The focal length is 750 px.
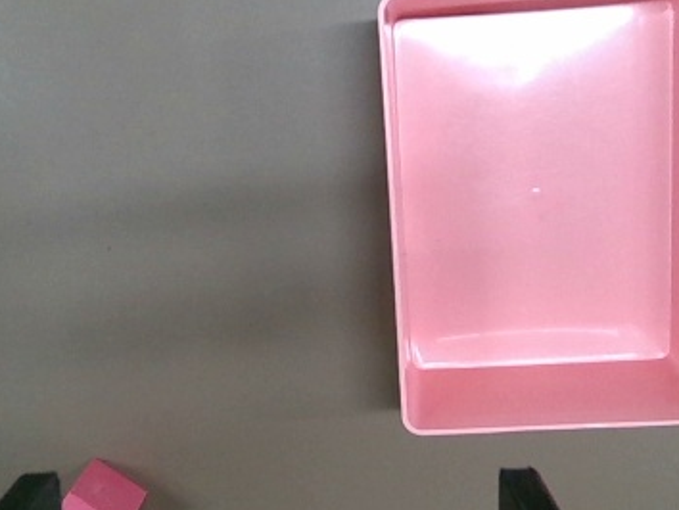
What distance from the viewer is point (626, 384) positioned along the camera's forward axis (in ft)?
2.007

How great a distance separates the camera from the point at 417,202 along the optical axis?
0.624 metres

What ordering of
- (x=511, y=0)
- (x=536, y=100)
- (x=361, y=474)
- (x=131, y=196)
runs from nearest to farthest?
(x=511, y=0), (x=536, y=100), (x=131, y=196), (x=361, y=474)

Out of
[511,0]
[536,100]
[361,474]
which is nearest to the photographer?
[511,0]

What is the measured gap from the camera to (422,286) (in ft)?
2.110

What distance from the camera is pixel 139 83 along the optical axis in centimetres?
61.3

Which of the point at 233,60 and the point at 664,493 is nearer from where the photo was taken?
the point at 233,60

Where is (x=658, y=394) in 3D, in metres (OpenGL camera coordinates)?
(0.251, -0.109, -0.592)

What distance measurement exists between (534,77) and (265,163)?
0.231 metres

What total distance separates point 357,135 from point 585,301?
0.241 meters

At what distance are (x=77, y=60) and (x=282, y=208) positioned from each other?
212mm

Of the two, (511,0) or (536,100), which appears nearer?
(511,0)

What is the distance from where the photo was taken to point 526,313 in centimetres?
64.4

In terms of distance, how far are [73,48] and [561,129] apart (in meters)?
0.409

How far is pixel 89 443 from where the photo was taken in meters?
0.699

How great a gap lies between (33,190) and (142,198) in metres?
0.098

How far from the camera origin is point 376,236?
63.4 cm

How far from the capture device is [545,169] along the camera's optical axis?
2.004 feet

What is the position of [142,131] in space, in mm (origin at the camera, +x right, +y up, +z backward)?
(-167, 105, -623)

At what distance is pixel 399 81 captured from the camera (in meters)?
0.599

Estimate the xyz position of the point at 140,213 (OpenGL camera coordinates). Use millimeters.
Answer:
(-172, 36, -641)

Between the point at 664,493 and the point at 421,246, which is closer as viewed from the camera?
the point at 421,246

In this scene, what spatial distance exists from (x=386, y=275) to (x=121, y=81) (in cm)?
27.8
